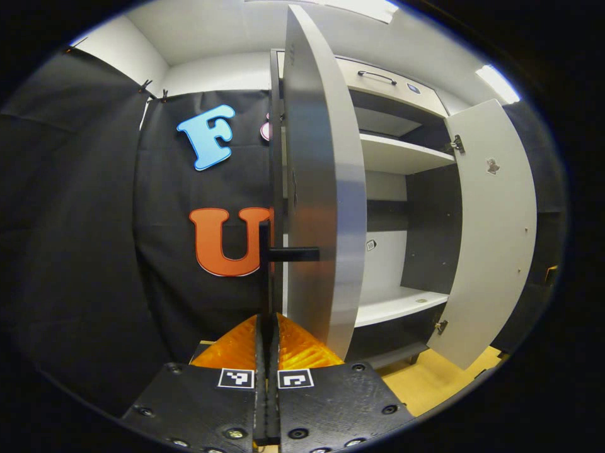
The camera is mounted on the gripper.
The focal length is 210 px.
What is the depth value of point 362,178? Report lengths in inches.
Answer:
About 4.5 in
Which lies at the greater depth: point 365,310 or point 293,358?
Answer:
Point 365,310
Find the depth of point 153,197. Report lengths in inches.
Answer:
About 23.1 in
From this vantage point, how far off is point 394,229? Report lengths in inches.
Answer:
About 21.1 in
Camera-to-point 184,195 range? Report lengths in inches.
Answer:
About 24.5 in
